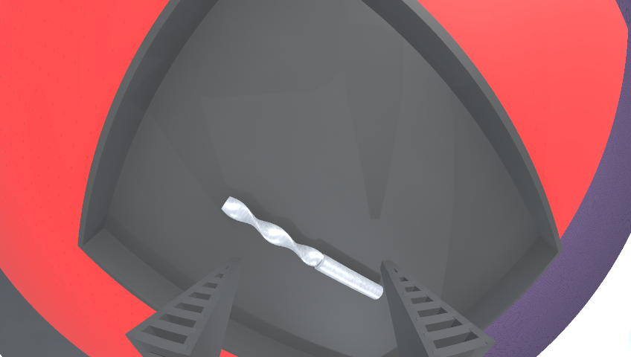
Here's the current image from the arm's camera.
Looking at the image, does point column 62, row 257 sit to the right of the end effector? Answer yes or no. no
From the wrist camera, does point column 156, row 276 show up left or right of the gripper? left
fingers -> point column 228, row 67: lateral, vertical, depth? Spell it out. left: one inch / up: three inches / forward: one inch
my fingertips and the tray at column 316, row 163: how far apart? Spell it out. two inches
